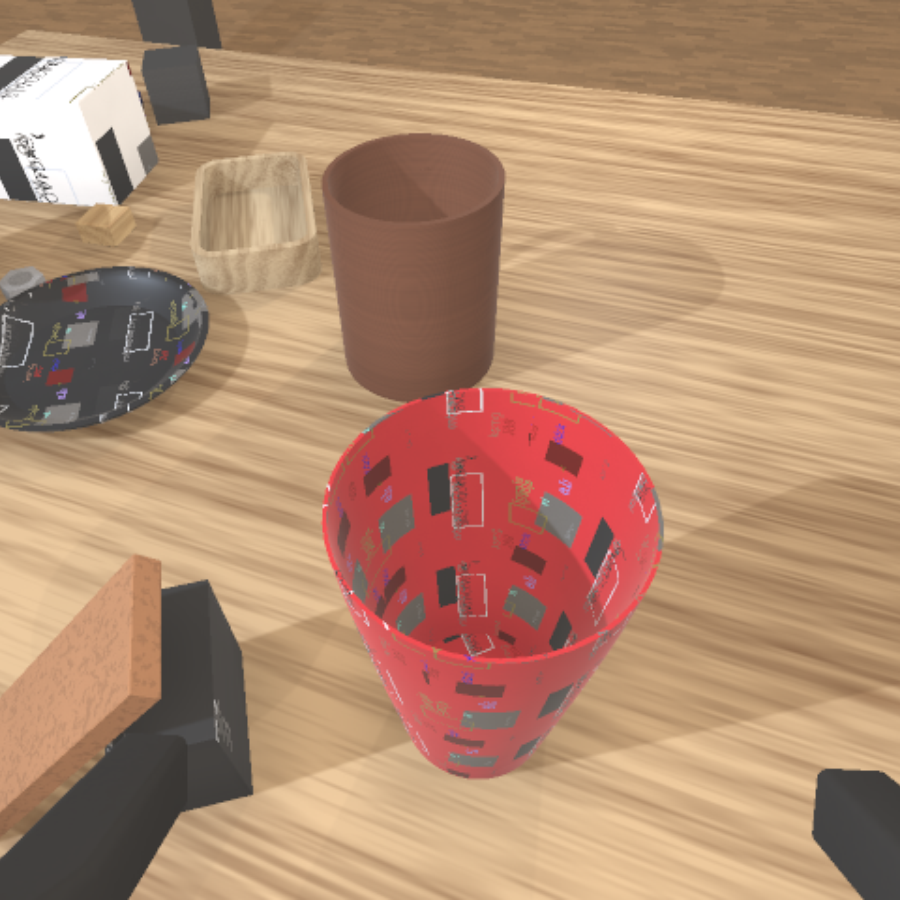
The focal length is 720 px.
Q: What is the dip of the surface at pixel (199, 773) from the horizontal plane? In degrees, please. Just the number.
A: 90
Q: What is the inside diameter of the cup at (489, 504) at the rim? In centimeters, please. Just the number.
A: 8.7
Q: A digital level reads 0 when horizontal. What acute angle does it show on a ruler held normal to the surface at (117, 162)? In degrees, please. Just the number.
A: 0
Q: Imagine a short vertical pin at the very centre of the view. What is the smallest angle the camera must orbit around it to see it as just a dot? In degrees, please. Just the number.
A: 41
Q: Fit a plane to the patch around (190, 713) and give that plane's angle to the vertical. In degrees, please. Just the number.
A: 90
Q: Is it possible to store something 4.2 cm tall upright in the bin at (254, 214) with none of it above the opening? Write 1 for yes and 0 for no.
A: 0
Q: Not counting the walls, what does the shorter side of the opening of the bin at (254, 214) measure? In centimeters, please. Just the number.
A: 7.1
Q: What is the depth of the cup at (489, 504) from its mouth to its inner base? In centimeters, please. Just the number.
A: 13.0
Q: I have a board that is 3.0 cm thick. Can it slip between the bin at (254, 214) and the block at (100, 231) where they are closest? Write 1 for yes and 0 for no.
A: 1
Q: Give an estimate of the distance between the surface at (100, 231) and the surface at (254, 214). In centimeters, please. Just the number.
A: 11.0
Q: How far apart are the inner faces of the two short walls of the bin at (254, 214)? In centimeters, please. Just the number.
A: 12.0
